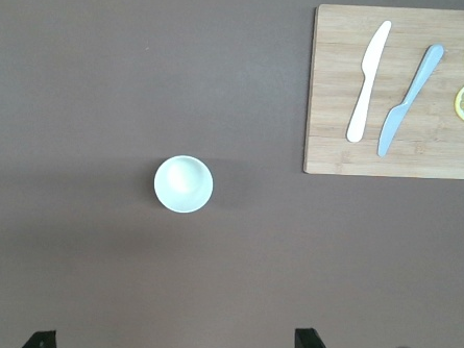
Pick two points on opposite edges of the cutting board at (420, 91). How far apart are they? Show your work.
Actual size ≈ 23.9 cm
Opposite edges: (416, 176), (424, 10)
Apparent size = √((424 - 416)² + (176 - 10)²) = 166 px
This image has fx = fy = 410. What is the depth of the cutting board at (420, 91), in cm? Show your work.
Depth = focal length × actual size / apparent size = 410 × 23.9 / 166 = 59.0 cm
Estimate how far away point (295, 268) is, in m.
0.639
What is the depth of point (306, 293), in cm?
64.6
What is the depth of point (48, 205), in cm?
61.6
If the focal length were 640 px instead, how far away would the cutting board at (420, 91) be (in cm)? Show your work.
Depth = focal length × actual size / apparent size = 640 × 23.9 / 166 = 92.1 cm
